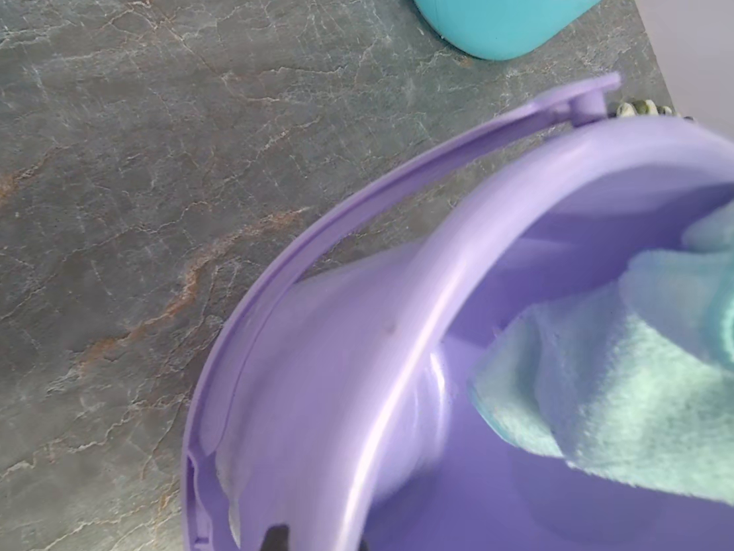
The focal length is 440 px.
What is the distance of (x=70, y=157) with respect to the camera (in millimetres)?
246

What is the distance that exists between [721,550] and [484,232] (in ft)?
0.560

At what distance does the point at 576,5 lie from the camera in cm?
36.6

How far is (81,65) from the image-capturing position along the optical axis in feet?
0.853

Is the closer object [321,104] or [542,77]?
[321,104]

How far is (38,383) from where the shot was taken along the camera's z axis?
214mm

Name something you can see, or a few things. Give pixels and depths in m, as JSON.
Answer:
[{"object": "cloth", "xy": [691, 387], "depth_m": 0.120}]

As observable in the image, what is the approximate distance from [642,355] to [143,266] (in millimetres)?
244

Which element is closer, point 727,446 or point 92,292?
point 727,446

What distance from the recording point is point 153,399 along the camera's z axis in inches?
9.49

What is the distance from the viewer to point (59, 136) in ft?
0.804

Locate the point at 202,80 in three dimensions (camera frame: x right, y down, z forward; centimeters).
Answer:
(-11.5, -12.5, 29.9)

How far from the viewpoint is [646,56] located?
0.597 metres

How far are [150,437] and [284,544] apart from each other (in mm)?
192

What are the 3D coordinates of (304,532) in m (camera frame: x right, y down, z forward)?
(-0.010, 0.037, 0.067)

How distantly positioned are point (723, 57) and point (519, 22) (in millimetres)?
332

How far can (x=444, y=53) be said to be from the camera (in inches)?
16.64
